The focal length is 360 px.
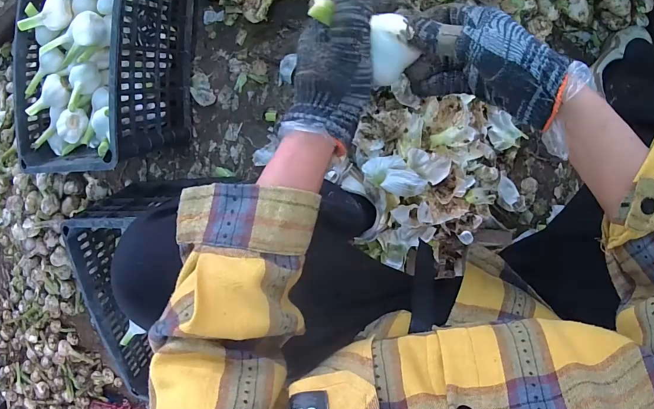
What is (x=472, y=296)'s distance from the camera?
324mm

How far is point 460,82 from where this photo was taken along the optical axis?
276mm

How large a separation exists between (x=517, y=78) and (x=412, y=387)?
0.217 meters

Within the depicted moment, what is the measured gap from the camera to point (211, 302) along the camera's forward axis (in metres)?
0.226

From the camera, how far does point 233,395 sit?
0.205 metres

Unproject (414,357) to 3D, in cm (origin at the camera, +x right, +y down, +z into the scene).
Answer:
(6.3, 11.0, 23.9)

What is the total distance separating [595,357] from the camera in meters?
0.179

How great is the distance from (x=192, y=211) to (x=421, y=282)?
9.46 inches

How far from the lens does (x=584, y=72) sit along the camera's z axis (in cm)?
19.1

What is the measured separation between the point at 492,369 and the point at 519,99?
0.615 feet

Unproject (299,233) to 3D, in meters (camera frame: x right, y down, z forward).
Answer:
(-0.020, 0.021, 0.269)

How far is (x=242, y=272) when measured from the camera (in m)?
0.239

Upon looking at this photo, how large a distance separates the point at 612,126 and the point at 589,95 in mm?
26

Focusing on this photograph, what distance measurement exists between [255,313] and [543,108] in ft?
0.804

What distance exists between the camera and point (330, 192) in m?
0.508

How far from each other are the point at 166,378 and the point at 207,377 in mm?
33

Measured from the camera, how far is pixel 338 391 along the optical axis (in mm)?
207

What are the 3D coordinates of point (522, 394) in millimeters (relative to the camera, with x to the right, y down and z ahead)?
(124, 117, 181)
